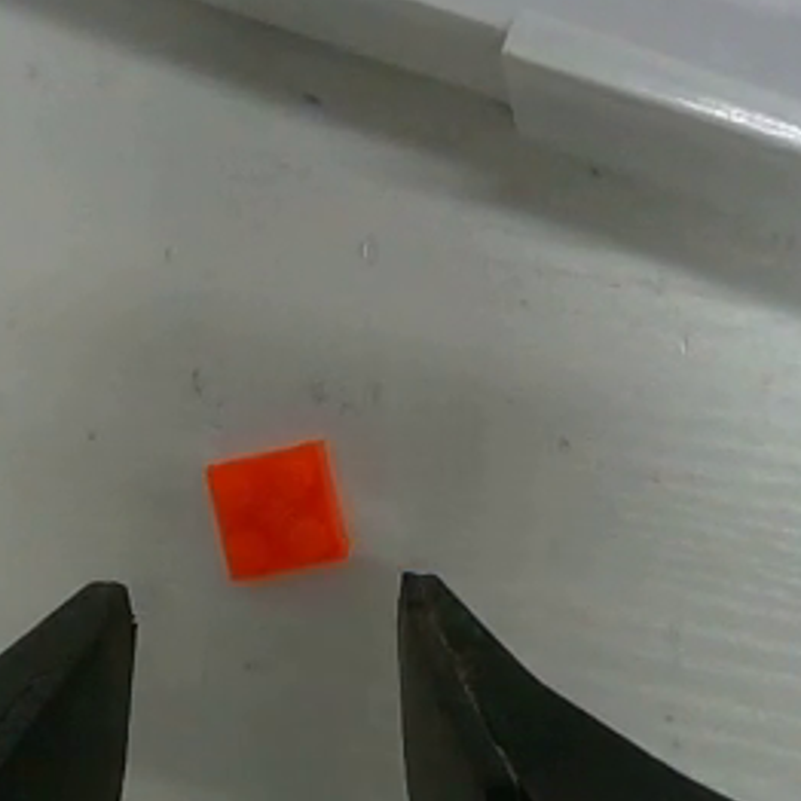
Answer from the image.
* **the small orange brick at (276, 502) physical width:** 16 millimeters
